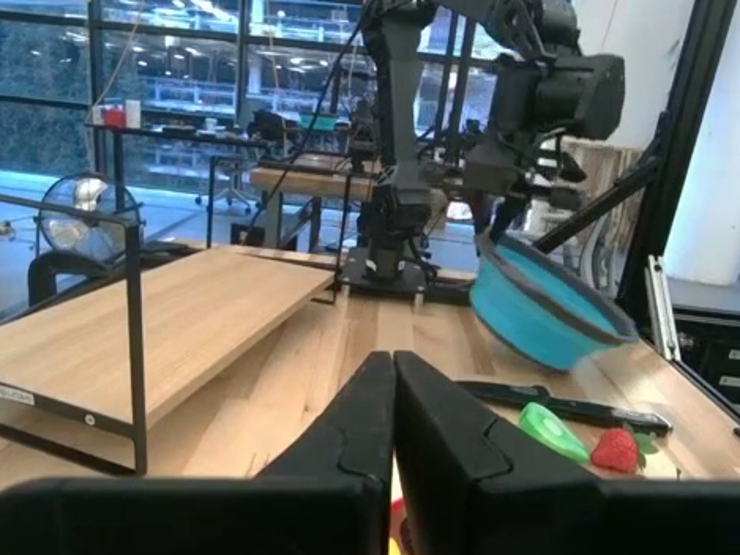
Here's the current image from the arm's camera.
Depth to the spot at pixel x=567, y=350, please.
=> Somewhere near 55.3 cm.
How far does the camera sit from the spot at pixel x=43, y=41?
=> Somewhere near 372.2 cm.
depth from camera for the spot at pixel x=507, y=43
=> Roughly 52.8 cm from the viewpoint.
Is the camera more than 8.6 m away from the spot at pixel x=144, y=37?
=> no
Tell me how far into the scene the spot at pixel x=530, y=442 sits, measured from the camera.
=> I'd say 6.7 cm.
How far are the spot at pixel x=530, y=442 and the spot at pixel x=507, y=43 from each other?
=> roughly 54.2 cm
